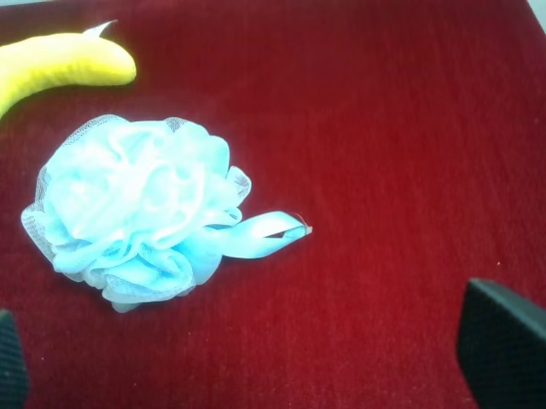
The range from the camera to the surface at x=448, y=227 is 40.9 cm.
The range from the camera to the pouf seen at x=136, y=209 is 32.8 cm.
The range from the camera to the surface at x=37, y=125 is 49.6 cm.
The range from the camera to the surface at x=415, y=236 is 40.6 cm.
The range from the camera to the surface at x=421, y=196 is 42.6 cm.
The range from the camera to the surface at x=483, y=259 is 39.2 cm.
